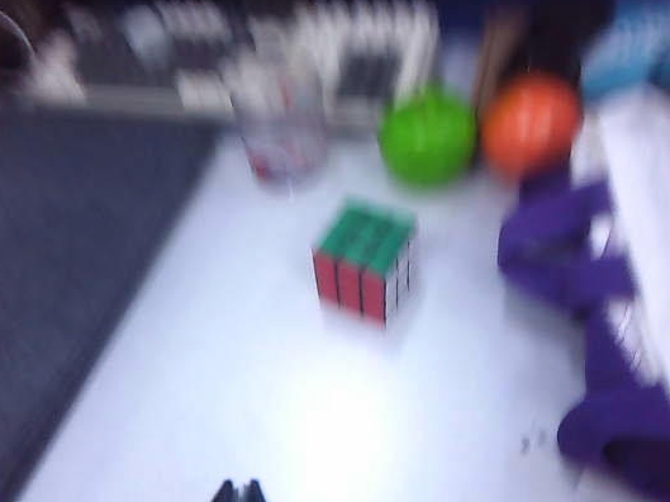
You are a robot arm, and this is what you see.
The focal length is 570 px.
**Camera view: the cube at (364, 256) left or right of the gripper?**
right

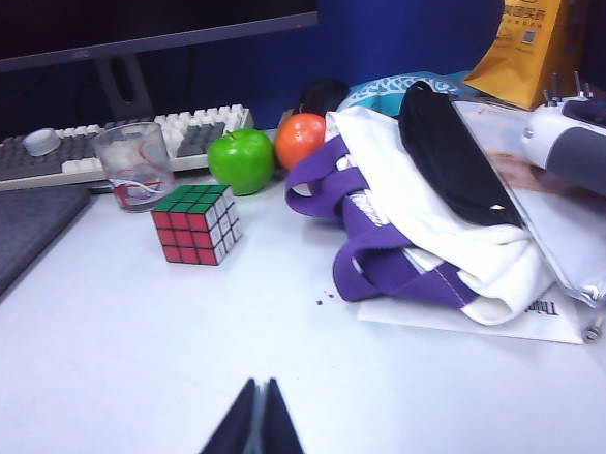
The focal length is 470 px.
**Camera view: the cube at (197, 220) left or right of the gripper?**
left

